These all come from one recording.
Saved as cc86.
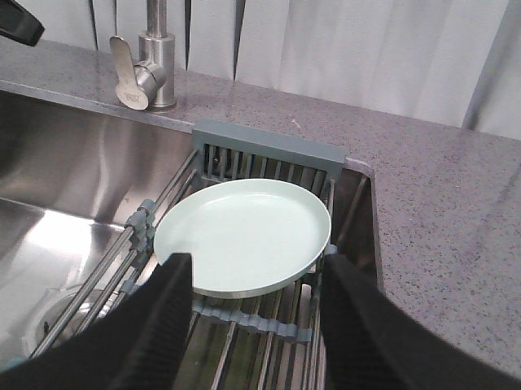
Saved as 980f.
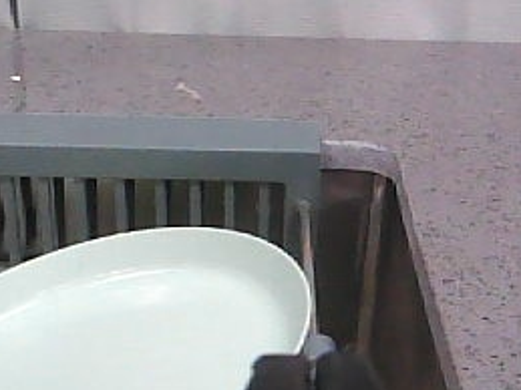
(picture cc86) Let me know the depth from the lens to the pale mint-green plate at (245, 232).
17.3 inches

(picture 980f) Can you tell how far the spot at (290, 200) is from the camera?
19.1 inches

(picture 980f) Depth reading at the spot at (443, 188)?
17.4 inches

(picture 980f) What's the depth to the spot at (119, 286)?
18.0 inches

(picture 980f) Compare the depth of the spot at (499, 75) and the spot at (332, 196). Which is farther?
the spot at (499, 75)

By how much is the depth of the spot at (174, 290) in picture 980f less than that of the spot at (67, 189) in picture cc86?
6.2 inches

